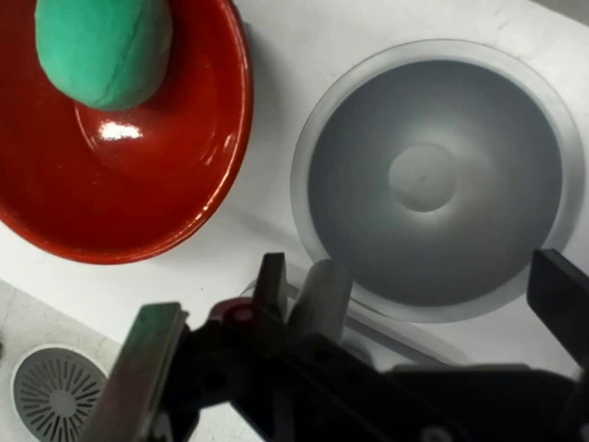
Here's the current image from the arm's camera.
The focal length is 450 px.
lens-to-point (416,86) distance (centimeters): 26.5
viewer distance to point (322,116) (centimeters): 26.9
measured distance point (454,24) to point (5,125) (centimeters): 25.9
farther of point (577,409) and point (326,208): point (326,208)
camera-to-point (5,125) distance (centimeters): 26.5
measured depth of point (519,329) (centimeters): 27.1
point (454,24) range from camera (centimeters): 25.1
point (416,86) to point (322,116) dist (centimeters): 5.9
